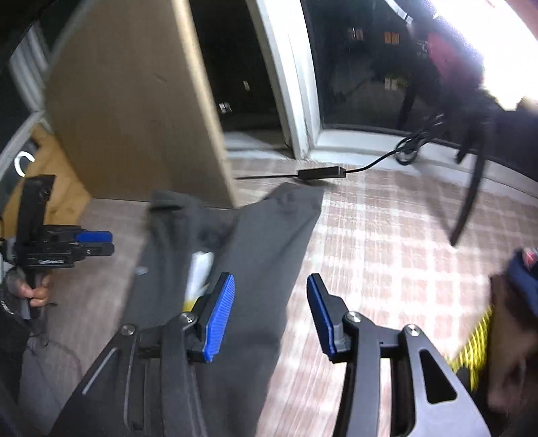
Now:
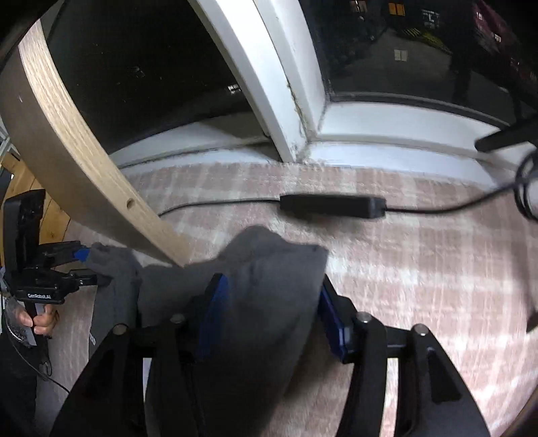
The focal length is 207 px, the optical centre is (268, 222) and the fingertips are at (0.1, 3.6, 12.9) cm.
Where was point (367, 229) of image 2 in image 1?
[339, 187]
